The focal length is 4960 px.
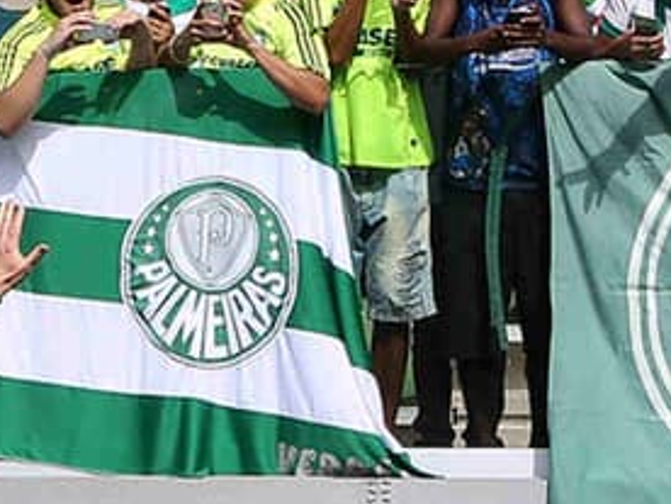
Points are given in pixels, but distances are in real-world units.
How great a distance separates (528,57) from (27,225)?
1.71 meters

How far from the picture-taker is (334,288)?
51.8 ft

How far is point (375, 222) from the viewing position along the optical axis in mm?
16295

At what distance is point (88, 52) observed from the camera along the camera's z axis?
1617cm

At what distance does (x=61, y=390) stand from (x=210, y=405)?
506 millimetres

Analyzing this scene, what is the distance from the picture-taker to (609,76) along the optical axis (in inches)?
617

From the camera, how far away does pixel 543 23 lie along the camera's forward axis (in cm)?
1597

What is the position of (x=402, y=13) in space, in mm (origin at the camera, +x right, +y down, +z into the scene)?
(216, -771, 16059)

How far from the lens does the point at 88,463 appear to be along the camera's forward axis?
51.8ft

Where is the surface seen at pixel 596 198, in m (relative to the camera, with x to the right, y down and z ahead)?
(0.82, -0.17, 15.65)

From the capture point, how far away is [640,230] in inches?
611

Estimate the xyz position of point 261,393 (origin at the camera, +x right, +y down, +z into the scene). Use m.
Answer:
(-0.24, 0.45, 15.75)

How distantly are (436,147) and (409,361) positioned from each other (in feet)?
5.46

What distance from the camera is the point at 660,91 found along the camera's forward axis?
15.6 meters

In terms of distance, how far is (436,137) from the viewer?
16.4 metres

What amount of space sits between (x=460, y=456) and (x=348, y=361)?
1.55 feet

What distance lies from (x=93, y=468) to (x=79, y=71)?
1306 mm

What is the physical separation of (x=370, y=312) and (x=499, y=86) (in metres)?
0.89
